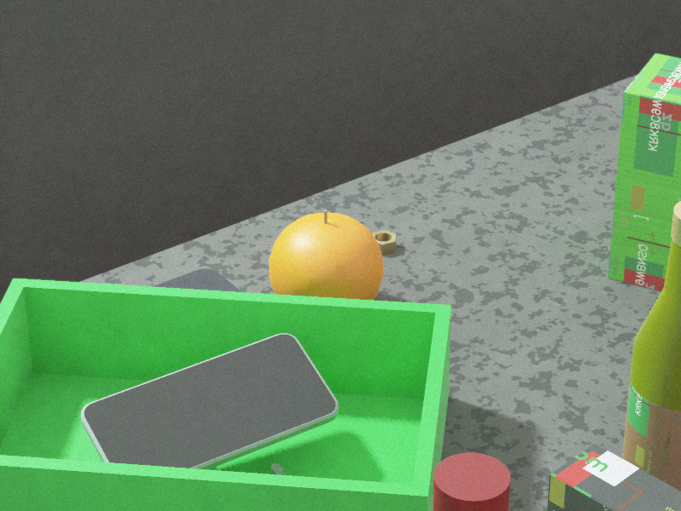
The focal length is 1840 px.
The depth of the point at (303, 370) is 1.20 m.
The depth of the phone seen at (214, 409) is 1.17 m.
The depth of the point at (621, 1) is 2.05 m.
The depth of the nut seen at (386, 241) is 1.42 m.
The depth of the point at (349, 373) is 1.25 m.
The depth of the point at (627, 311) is 1.35 m.
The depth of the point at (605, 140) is 1.58 m.
